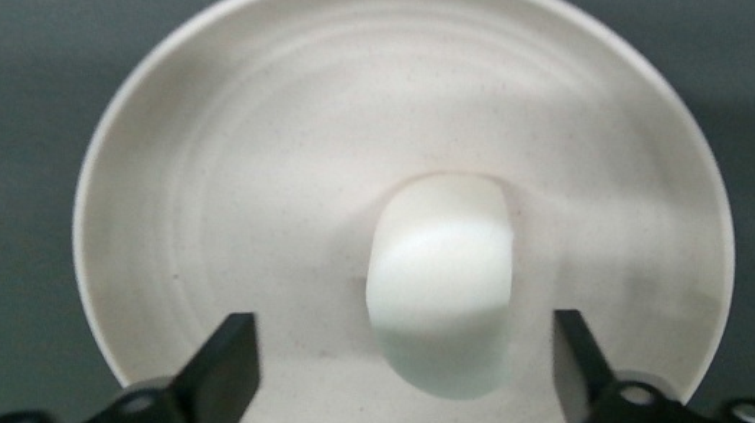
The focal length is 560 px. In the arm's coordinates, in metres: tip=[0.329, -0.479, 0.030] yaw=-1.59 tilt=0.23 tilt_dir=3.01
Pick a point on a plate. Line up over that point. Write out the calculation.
Plate: at (235, 164)
Where the gripper would land: (407, 352)
Offset right in the picture ≈ -0.056 m
Offset up in the picture ≈ 0.049 m
Picture right, in the arm's axes = (cos(yaw), sin(yaw)) = (cos(-1.59), sin(-1.59)) = (-0.019, -1.000)
Picture up, in the arm's axes = (-sin(yaw), cos(yaw)) = (1.000, -0.019)
Move = offset right · picture right + offset up · picture up = -0.056 · (-0.019, -1.000) + 0.049 · (1.000, -0.019) = (0.050, 0.055) m
Target = tip + move = (0.329, -0.479) + (0.050, 0.055) = (0.379, -0.424) m
Distance to move = √(0.050² + 0.055²) = 0.074 m
Lined up before moving (within 0.02 m)? 0.074 ≥ 0.02, so no
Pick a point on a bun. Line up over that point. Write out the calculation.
Bun: at (441, 287)
Where the gripper would land: (407, 352)
Offset right in the picture ≈ 0.011 m
Offset up in the picture ≈ 0.026 m
Picture right, in the arm's axes = (cos(yaw), sin(yaw)) = (cos(-1.59), sin(-1.59)) = (-0.019, -1.000)
Picture up, in the arm's axes = (-sin(yaw), cos(yaw)) = (1.000, -0.019)
Move = offset right · picture right + offset up · picture up = 0.011 · (-0.019, -1.000) + 0.026 · (1.000, -0.019) = (0.026, -0.011) m
Target = tip + move = (0.329, -0.479) + (0.026, -0.011) = (0.355, -0.490) m
Distance to move = √(0.026² + (-0.011)²) = 0.028 m
Lined up before moving (within 0.02 m)? 0.028 ≥ 0.02, so no
